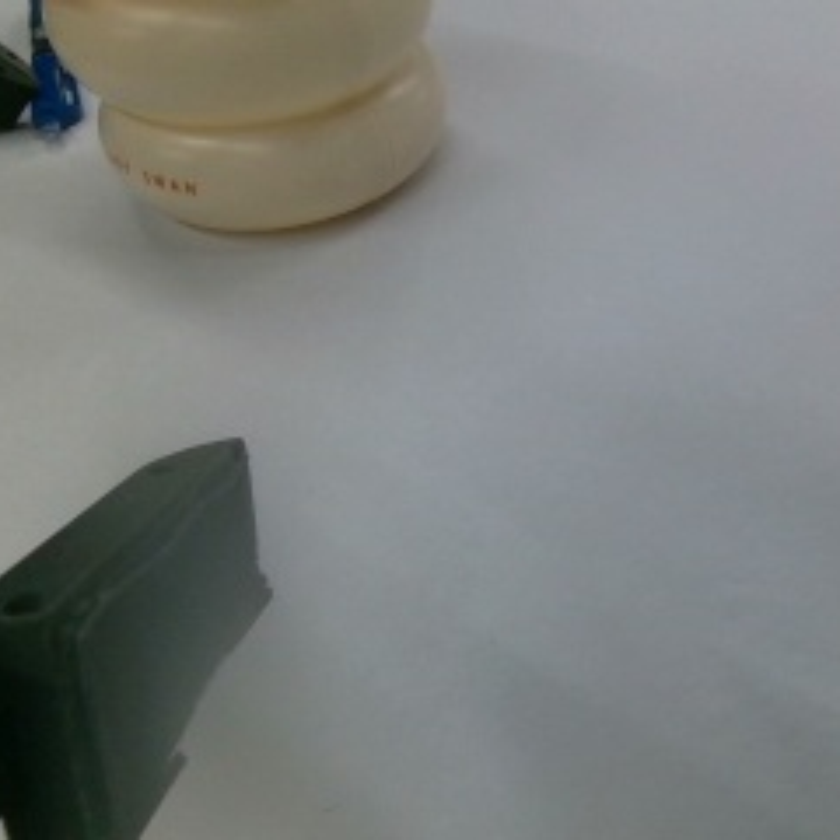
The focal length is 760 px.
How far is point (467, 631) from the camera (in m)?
0.135
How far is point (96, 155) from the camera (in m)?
0.257
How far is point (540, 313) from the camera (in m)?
0.192
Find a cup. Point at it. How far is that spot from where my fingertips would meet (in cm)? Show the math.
Where the fingertips would meet: at (587, 463), depth ≈ 11.2 cm
Cup: at (250, 106), depth ≈ 18.7 cm
Forward = object depth - fingertip depth = 18.7 - 11.2 = 7.5 cm
Right of the fingertips ≈ -7.7 cm
Down from the fingertips ≈ -8.4 cm
Total distance = √(forward² + right² + down²) = √(7.5² + (-7.7)² + (-8.4)²) = 13.6 cm
